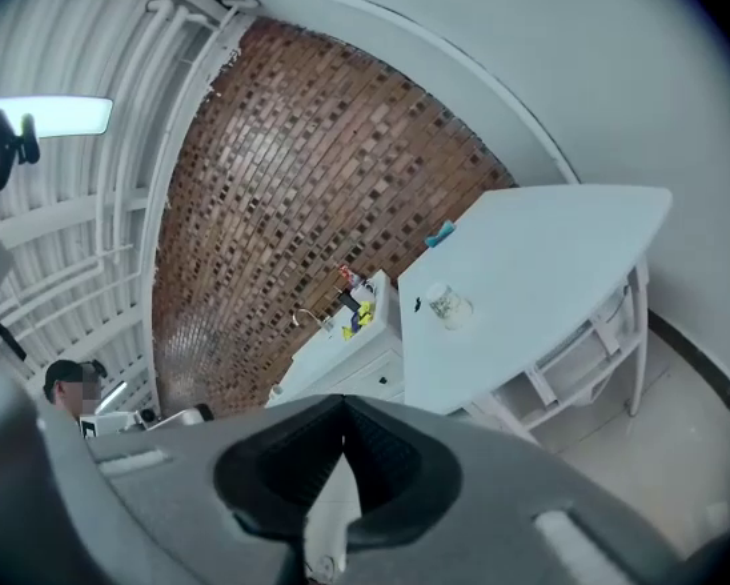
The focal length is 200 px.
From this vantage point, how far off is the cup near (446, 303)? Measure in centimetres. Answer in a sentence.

Measured from the camera, the cup near (446, 303) is 41.2 cm away.

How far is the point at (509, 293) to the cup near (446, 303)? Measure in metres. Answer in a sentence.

The straight-line distance between the point at (509, 293) and the cup near (446, 303) is 0.126 m.

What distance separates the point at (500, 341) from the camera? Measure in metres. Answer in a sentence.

The distance between the lens and the point at (500, 341) is 0.303 m.

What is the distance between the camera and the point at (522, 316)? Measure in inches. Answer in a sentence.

Relative to the camera, the point at (522, 316) sits at a depth of 11.7 in.

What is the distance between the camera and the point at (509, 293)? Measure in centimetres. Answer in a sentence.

The distance from the camera to the point at (509, 293) is 35.3 cm.

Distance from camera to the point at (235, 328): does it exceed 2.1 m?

no

